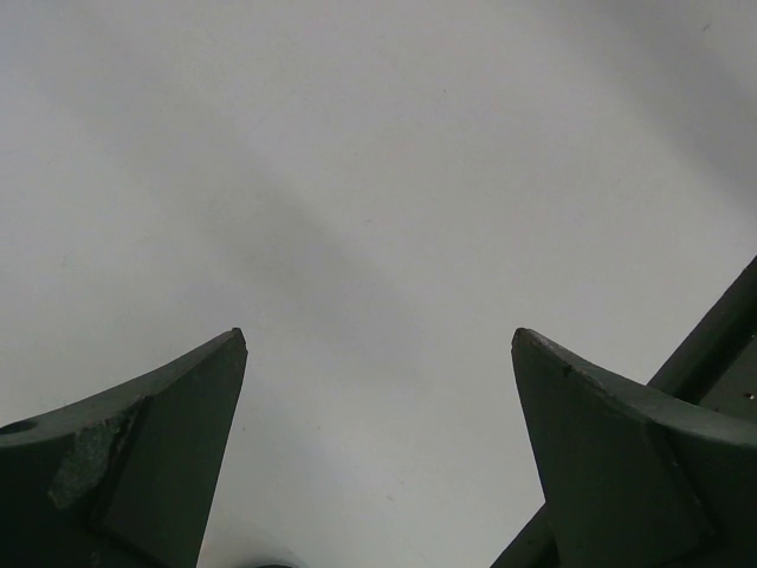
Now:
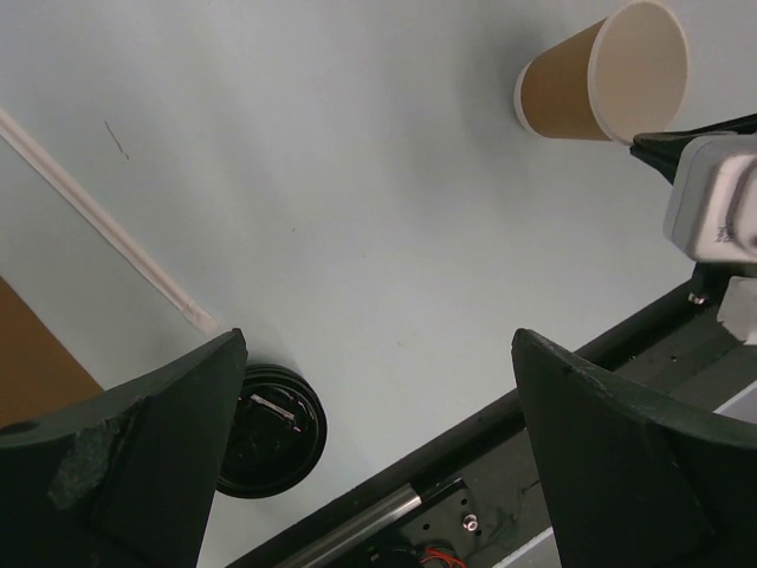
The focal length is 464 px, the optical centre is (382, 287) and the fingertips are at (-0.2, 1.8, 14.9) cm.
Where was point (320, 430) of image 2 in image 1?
out of view
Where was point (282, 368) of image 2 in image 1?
[278, 562]
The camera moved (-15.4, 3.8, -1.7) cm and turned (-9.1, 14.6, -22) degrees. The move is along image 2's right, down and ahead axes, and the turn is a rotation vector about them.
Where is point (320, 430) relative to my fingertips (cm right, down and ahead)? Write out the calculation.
In image 1: out of view, so can't triangulate
Estimated depth ≈ 32.8 cm
Right of the camera = (x − centre x) × depth / focal length = (320 − 382) × 32.8 / 464 = -4.4 cm
Down from the camera = (y − centre y) × depth / focal length = (430 − 287) × 32.8 / 464 = 10.1 cm
Offset = (right, down, depth) − fingertips = (-4.4, 10.1, 32.8) − (-0.2, 1.8, 14.9) = (-4.2, 8.3, 17.9) cm
Would closing now pinch that exact spot? no
